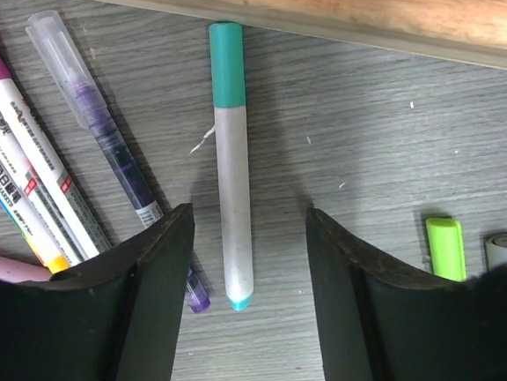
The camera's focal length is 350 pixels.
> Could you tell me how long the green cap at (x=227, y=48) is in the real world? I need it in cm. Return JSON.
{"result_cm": 3.0}
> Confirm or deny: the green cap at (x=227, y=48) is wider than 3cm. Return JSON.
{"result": false}
